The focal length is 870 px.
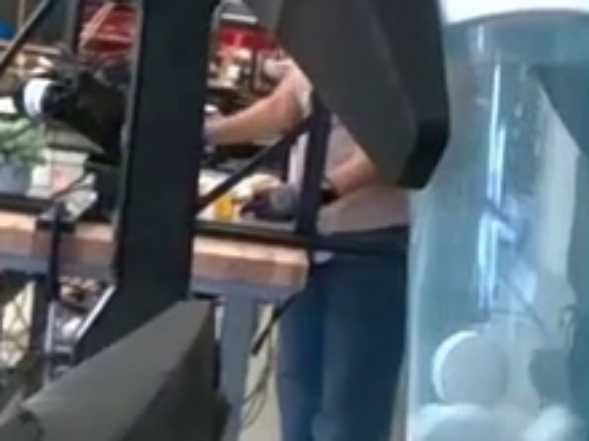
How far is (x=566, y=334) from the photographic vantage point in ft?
0.33

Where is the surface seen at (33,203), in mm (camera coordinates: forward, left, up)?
(1544, 453, 31)

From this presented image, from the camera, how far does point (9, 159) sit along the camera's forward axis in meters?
1.66

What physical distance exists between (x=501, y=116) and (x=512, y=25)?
11 mm

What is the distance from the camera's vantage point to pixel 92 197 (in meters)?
1.55

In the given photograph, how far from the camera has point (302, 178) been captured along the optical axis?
154.4 centimetres

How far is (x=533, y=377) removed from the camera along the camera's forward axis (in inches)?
3.90

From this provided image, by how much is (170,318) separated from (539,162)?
1.82 inches

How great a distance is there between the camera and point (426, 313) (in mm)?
107

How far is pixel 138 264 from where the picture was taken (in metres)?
0.45

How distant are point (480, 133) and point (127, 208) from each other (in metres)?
0.36

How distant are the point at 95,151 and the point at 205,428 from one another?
4.772 feet

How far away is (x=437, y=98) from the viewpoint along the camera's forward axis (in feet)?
0.34

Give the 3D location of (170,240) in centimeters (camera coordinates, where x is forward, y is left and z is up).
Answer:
(45.0, 6.2, -1.0)

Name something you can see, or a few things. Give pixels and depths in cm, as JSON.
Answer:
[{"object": "blue bottle", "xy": [515, 254], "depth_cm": 10.1}]
